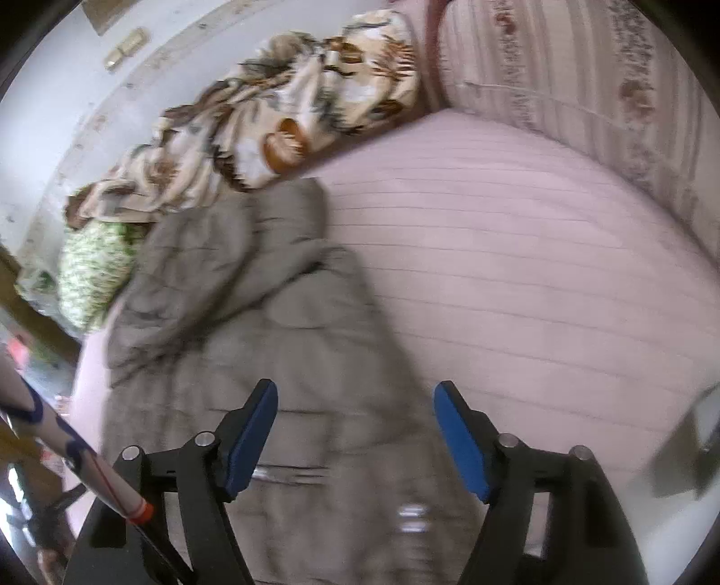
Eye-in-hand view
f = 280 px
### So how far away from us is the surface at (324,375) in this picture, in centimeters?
19.3

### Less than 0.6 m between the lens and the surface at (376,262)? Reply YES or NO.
YES

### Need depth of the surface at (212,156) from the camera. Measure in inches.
19.8

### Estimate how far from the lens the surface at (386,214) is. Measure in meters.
0.343

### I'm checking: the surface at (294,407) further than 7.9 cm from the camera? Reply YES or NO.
YES

